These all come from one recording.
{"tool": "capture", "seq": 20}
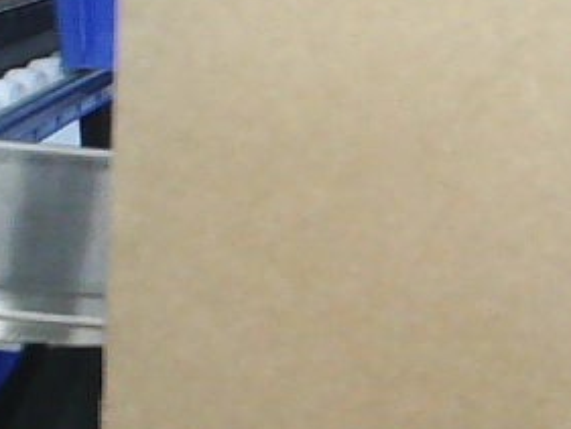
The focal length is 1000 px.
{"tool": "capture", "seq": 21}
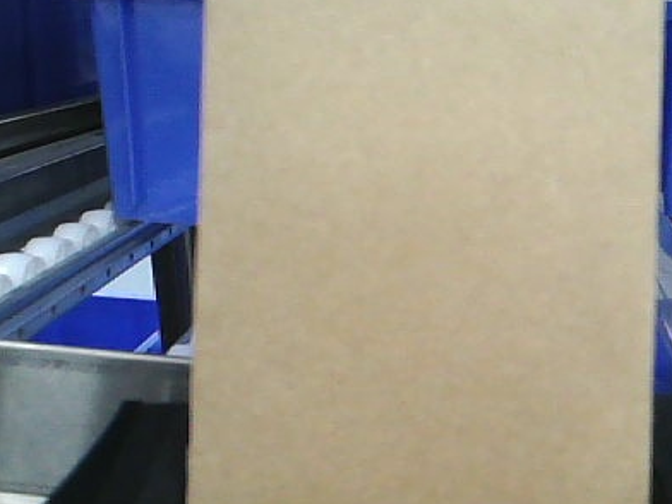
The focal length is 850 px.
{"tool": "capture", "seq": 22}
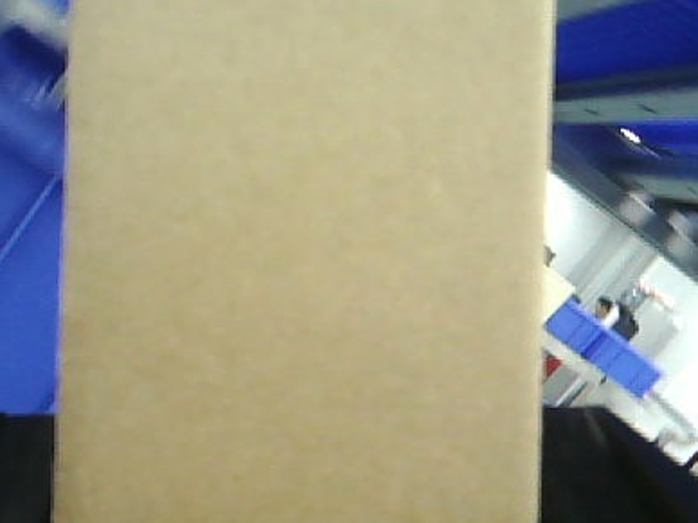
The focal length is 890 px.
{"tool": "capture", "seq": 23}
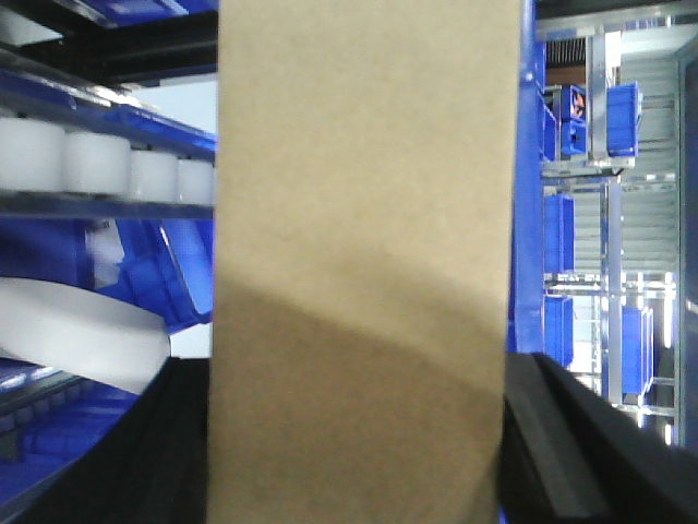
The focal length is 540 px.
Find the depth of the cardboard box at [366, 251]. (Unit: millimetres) about 90 mm
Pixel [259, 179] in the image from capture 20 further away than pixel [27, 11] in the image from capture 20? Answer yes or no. no
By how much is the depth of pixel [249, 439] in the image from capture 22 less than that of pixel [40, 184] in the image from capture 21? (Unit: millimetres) 640 mm
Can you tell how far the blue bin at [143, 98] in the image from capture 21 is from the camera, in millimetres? about 607 mm
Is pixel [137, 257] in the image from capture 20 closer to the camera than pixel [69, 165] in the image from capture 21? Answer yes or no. yes
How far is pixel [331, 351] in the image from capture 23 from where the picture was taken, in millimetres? about 91 mm
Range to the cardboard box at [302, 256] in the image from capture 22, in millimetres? about 86 mm
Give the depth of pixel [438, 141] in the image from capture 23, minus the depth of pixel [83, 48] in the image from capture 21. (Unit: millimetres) -938 mm
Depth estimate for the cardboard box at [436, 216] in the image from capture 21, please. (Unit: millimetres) about 87 mm
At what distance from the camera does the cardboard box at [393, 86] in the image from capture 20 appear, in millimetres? about 84 mm
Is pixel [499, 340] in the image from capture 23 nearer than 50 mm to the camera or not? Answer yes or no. no
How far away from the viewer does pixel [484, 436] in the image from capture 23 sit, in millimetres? about 91 mm
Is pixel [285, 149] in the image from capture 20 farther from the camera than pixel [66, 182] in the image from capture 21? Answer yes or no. no
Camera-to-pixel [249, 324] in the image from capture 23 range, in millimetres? about 92 mm
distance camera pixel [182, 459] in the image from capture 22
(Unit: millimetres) about 86 mm
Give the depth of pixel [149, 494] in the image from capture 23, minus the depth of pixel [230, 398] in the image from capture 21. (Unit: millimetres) -22 mm
